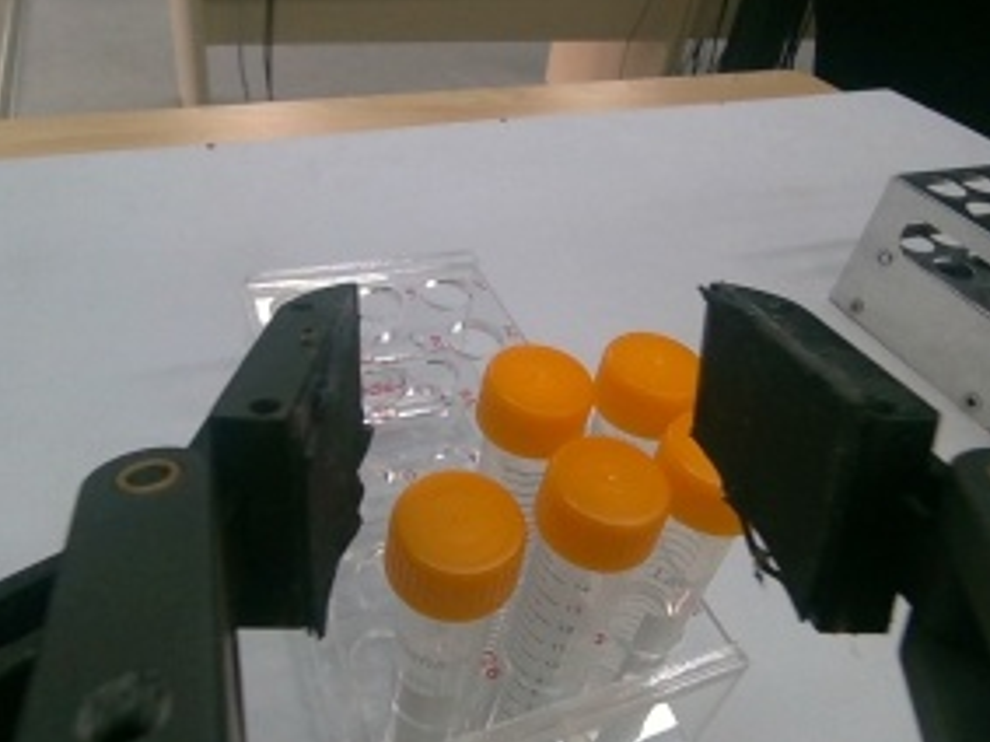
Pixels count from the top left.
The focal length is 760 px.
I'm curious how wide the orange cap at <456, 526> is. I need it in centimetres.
2.0 cm
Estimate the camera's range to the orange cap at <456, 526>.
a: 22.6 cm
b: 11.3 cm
b
